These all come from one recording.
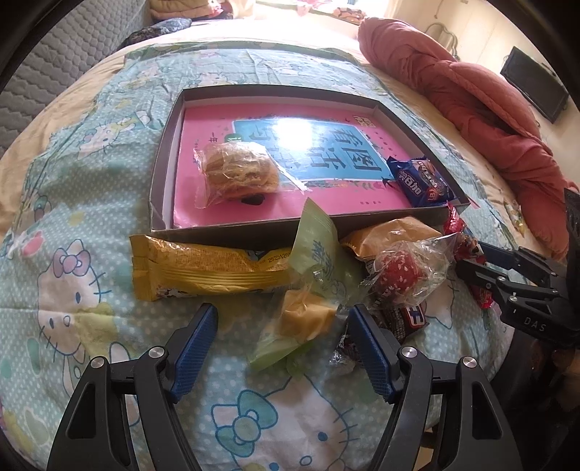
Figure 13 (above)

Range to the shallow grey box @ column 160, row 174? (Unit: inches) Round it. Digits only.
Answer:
5
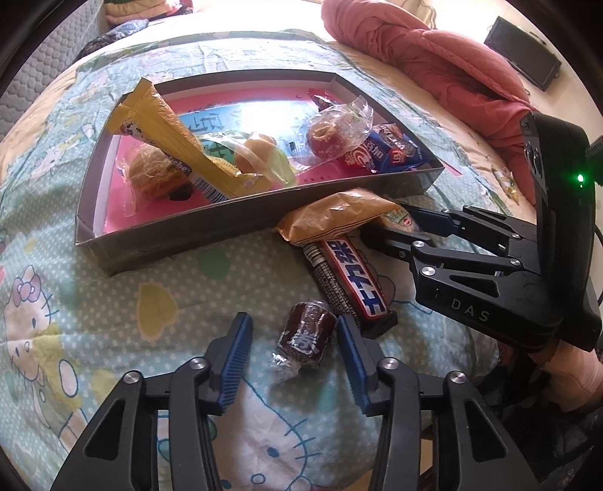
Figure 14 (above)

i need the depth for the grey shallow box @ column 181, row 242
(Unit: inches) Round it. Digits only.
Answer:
5
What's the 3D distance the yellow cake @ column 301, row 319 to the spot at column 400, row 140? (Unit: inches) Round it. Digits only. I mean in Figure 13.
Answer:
12
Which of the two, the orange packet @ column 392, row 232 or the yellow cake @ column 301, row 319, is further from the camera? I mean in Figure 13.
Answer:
orange packet
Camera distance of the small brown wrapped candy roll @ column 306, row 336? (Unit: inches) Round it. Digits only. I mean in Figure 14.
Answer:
4
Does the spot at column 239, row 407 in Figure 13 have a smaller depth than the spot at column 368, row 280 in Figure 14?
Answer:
yes
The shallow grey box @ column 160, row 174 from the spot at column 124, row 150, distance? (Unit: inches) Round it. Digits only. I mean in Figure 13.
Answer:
4
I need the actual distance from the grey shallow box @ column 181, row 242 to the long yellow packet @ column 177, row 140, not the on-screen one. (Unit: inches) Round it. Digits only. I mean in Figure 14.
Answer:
2
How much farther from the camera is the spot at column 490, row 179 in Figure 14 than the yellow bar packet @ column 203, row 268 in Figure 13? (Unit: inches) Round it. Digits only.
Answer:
8
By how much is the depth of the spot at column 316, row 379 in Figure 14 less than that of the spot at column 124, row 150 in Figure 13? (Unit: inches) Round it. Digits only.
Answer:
2
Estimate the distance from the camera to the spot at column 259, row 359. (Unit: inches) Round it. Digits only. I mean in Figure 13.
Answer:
4
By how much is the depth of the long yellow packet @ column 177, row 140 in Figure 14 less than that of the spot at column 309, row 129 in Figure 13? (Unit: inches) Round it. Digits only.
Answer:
5
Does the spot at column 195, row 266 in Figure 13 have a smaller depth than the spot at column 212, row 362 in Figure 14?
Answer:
no
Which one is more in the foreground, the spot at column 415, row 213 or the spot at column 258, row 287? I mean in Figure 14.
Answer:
spot at column 258, row 287
